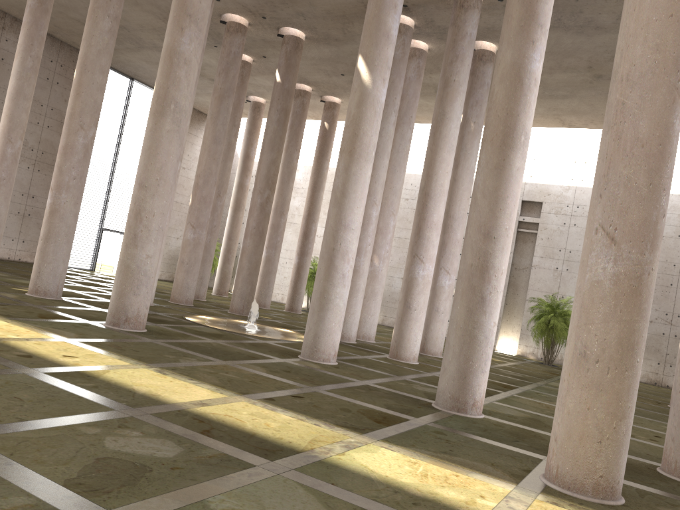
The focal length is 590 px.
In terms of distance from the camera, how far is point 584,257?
668 centimetres

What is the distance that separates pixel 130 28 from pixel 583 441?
79.3ft

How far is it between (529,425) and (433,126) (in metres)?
9.12

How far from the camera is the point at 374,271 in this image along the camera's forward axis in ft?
65.8

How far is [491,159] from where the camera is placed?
9942mm

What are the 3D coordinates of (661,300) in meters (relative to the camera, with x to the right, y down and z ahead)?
(13.72, 1.94, 25.10)

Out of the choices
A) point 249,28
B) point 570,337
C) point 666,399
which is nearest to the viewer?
point 570,337

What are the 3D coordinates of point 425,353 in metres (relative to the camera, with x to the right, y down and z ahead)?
(2.77, 3.20, 19.11)

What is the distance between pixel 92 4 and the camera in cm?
1527

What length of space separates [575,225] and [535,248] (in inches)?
80.7

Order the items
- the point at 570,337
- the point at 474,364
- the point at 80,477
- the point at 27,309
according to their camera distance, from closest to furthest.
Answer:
1. the point at 80,477
2. the point at 570,337
3. the point at 474,364
4. the point at 27,309

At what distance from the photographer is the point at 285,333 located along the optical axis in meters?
17.4

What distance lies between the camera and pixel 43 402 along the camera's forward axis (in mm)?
5986

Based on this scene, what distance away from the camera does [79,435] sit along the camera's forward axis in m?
5.18

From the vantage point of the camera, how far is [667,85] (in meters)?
6.39

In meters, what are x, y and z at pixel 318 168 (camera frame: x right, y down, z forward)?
(-1.03, -4.15, 28.18)

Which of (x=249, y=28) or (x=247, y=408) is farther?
(x=249, y=28)

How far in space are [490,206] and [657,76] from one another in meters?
3.74

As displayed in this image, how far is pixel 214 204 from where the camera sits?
24611mm

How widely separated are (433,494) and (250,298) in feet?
53.0

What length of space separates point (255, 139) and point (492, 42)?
48.4 ft

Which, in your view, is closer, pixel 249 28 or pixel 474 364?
pixel 474 364

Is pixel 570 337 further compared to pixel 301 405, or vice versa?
pixel 301 405
